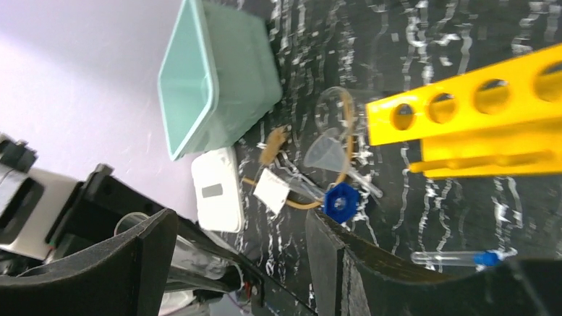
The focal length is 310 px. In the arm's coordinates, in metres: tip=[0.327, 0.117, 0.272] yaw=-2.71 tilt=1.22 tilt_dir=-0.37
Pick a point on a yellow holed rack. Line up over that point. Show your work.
Yellow holed rack: pixel (482, 117)
Going straight down, the gripper lands at: (504, 177)
Error right in the picture ≈ 0.021 m, after correcting for the viewing angle (in raw pixels, the point is left of the landing spot)
Error up in the picture ≈ 0.049 m
Picture right, in the arm's axes = (cos(yaw), sin(yaw)) = (cos(-2.71), sin(-2.71)) = (-0.908, -0.418)
Picture up, in the arm's axes = (-sin(yaw), cos(yaw)) = (0.418, -0.908)
Move = error right × picture right + error up × picture up = 0.021 × (-0.908, -0.418) + 0.049 × (0.418, -0.908) = (0.001, -0.053) m
Goal = tip + move = (0.327, 0.117) + (0.001, -0.053) = (0.328, 0.064) m
Distance to move = √(0.001² + (-0.053)²) = 0.053 m
Lined up to begin with (within 0.02 m)? 0.053 ≥ 0.02, so no
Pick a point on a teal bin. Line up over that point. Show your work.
Teal bin: pixel (218, 79)
Going straight down, the gripper lands at: (504, 177)
Error right in the picture ≈ -0.310 m
Error up in the picture ≈ 0.118 m
Picture right, in the arm's axes = (cos(yaw), sin(yaw)) = (cos(-2.71), sin(-2.71)) = (-0.908, -0.418)
Picture up, in the arm's axes = (-sin(yaw), cos(yaw)) = (0.418, -0.908)
Move = error right × picture right + error up × picture up = -0.310 × (-0.908, -0.418) + 0.118 × (0.418, -0.908) = (0.331, 0.022) m
Goal = tip + move = (0.327, 0.117) + (0.331, 0.022) = (0.658, 0.139) m
Distance to move = √(0.331² + 0.022²) = 0.332 m
Lined up to begin with (within 0.02 m)? 0.332 ≥ 0.02, so no
